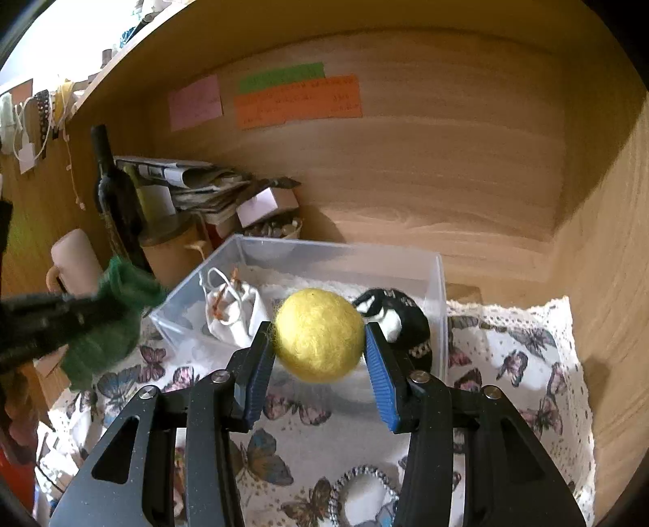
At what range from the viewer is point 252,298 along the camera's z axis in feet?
0.81

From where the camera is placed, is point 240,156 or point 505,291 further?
point 240,156

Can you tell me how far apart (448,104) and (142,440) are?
1.290 feet

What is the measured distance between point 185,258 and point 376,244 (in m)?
0.29

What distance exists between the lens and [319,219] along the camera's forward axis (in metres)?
0.41

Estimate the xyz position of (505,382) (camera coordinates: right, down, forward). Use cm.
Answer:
(18.2, 11.1, 17.4)

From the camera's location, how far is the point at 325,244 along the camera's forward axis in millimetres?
278

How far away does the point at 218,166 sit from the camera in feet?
1.27

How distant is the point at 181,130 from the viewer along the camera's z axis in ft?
1.29

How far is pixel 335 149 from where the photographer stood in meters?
0.34

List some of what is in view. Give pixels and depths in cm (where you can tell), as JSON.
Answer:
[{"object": "small box", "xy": [264, 205], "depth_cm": 34.9}, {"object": "butterfly-print cloth", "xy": [527, 365]}, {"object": "beaded ring", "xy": [365, 495]}, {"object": "white drawstring pouch", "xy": [233, 312], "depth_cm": 25.6}, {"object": "yellow felt ball", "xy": [319, 335], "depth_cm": 10.4}, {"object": "pale cup", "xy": [75, 260]}]

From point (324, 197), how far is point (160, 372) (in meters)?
0.34

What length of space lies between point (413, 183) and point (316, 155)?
0.15 metres

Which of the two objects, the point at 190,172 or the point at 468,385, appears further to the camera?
the point at 190,172

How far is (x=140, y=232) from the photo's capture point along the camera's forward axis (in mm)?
304

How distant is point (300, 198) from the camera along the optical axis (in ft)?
1.32

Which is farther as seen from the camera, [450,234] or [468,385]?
[450,234]

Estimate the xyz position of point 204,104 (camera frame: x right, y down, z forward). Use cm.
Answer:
(-20.7, -29.9, 35.0)
